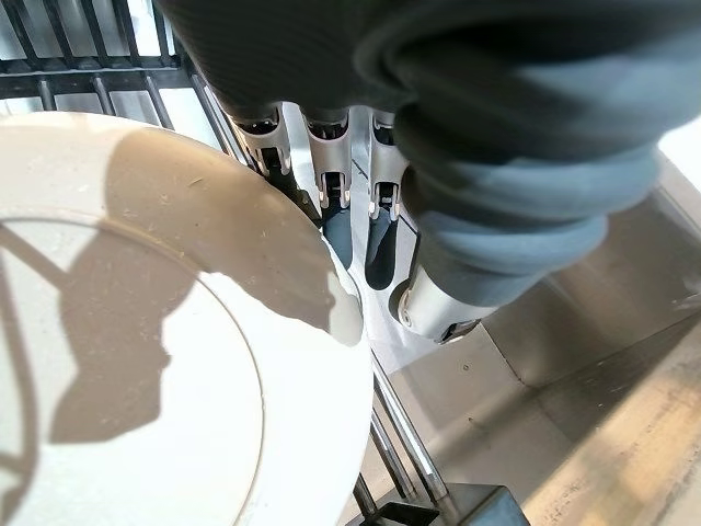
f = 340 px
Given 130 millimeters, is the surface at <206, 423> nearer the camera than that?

Yes.

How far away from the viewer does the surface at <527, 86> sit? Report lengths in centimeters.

Approximately 4.4 centimeters.

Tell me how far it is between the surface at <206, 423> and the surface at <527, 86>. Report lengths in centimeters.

It's about 10.9 centimeters.

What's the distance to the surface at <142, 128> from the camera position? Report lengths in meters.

The camera is 0.105 meters from the surface at <142, 128>.

